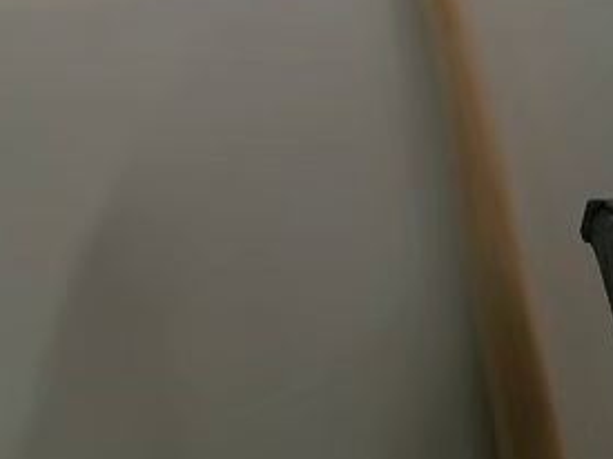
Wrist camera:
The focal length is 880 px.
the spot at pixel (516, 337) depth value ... 0.13 m.
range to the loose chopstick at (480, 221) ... 0.14 m.
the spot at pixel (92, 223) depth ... 0.13 m.
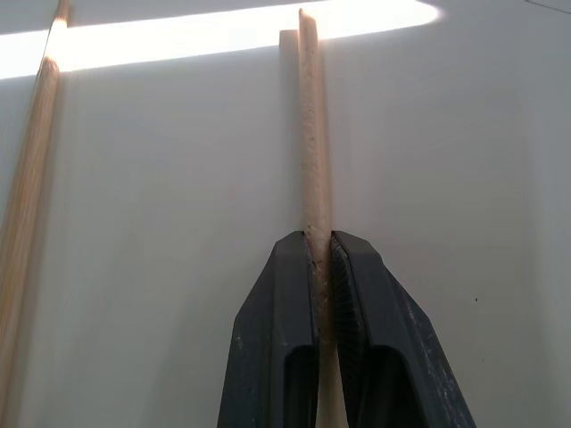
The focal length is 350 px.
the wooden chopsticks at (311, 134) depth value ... 0.11 m.
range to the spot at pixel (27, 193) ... 0.11 m.
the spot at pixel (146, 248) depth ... 0.11 m.
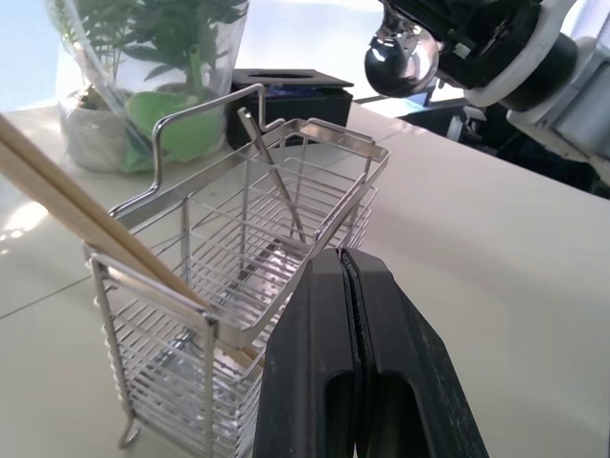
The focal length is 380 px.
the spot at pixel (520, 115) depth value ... 0.24 m.
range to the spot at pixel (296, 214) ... 0.30 m.
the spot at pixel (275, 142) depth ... 0.28 m.
